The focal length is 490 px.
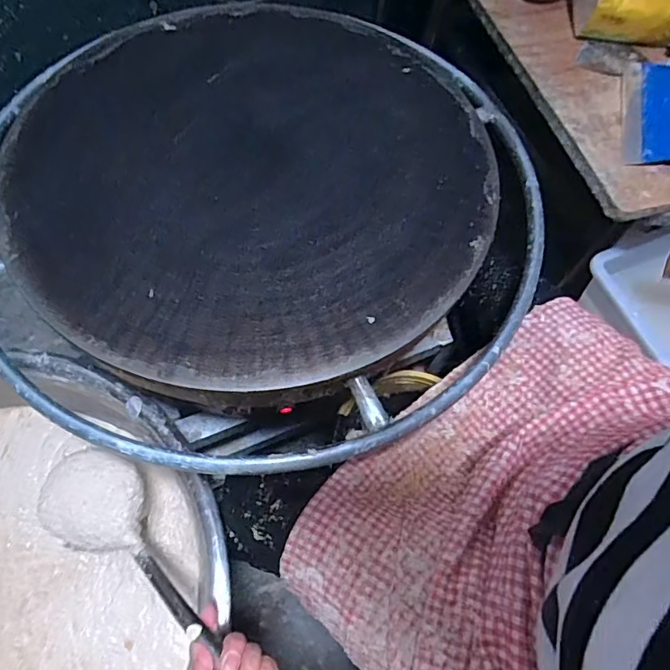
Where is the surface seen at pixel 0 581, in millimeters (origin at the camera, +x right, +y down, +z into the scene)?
(-418, 308, 598)

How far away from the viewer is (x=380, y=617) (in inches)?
17.76

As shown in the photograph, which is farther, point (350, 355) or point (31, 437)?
point (31, 437)

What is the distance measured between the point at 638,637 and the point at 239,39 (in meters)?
0.743

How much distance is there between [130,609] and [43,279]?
0.411m

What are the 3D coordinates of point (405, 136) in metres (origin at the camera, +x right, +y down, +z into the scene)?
(0.085, -0.241, 0.604)

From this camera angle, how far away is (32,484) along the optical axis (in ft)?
2.104

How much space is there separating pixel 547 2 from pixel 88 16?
0.834 m

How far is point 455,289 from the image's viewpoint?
1.736ft

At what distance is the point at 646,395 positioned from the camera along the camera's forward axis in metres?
0.508

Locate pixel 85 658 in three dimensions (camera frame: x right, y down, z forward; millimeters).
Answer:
(-296, 384, 572)

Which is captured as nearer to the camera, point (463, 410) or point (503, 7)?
point (463, 410)

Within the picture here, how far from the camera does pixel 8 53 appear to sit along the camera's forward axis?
0.956 metres

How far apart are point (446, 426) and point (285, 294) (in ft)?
0.837

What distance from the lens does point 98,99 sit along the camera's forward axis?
0.622m

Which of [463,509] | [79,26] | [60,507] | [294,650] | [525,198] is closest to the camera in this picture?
[463,509]

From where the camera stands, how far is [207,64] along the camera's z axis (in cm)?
65.2

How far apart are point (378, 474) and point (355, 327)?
174 mm

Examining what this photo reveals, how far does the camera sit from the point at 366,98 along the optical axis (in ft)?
2.032

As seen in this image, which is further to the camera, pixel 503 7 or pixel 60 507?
pixel 503 7

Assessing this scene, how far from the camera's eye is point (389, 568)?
0.466 m

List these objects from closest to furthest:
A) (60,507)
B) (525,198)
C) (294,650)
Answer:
1. (60,507)
2. (525,198)
3. (294,650)

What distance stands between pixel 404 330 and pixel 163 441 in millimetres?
324
